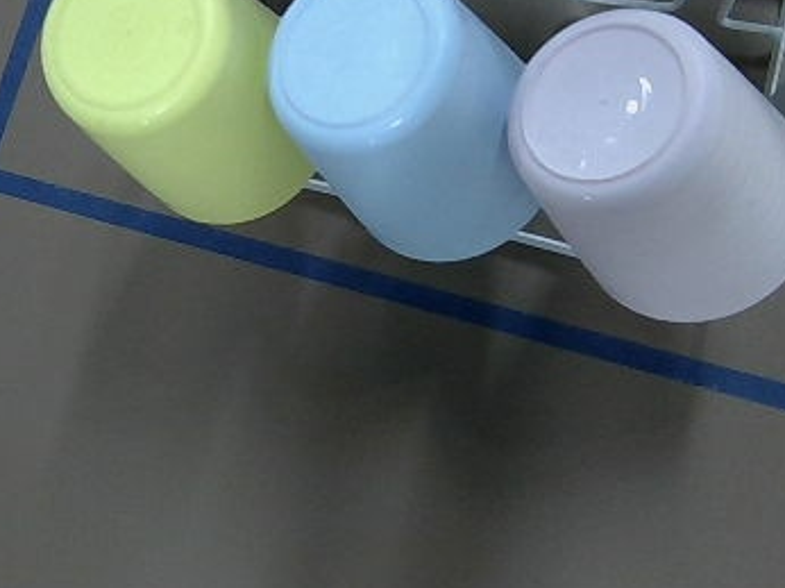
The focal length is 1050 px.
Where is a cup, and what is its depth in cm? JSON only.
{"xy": [661, 164], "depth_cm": 26.0}
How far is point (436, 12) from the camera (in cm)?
27.5
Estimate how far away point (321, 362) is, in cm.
42.4
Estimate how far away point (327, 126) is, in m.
0.276
